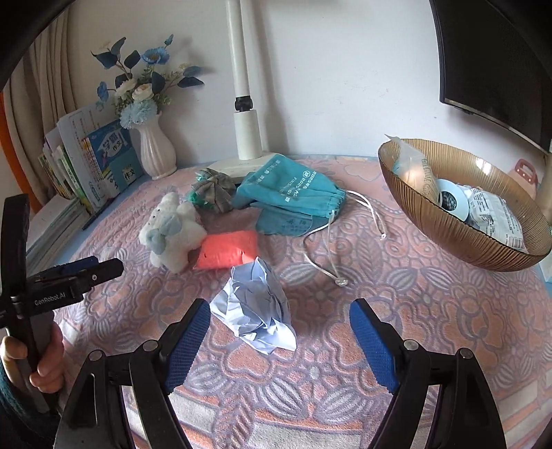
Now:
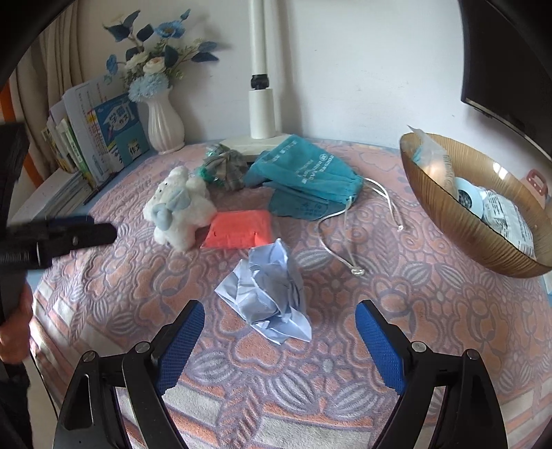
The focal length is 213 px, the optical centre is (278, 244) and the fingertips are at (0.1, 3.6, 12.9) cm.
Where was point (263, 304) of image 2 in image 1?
[248, 318]
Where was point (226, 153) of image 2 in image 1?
[214, 177]
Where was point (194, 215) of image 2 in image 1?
[186, 238]
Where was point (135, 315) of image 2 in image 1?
[136, 333]
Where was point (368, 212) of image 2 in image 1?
[352, 223]
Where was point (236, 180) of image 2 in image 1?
[225, 203]
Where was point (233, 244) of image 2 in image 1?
[222, 264]
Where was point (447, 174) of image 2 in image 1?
[426, 178]
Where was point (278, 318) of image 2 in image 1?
[264, 330]
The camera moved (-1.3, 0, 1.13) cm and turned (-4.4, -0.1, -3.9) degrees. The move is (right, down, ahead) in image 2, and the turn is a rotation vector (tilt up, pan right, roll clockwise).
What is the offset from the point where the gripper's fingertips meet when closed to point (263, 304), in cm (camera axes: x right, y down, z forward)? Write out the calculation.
In image 1: (248, 318)
Lens distortion: too large to triangulate
Depth ≈ 12.2 cm
Right of the camera = (x − centre x) × depth ÷ focal length = (263 − 278) × 12.2 ÷ 213 = -0.9 cm
Down from the camera = (y − centre y) × depth ÷ focal length = (304 − 244) × 12.2 ÷ 213 = 3.4 cm
Offset = (right, down, depth) − fingertips = (-0.9, 3.4, 12.2) − (0.1, 3.6, 12.9) = (-1.0, -0.2, -0.7) cm
Would the fingertips close on that exact spot? yes
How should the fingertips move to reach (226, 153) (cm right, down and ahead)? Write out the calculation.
In image 1: (214, 177)
Lens distortion: small
With the camera's turn undone = (214, 177) rotated by (4.4, 0.1, 3.9) degrees = (218, 154)
Parallax in x = 218 − 226 = -8 px, too small to triangulate
Depth ≈ 26.1 cm
Right of the camera ≈ -7.0 cm
Down from the camera ≈ -12.1 cm
Offset = (right, down, depth) − fingertips = (-7.0, -12.1, 26.1) − (0.1, 3.6, 12.9) = (-7.1, -15.7, 13.2) cm
Would the fingertips close on that exact spot? no
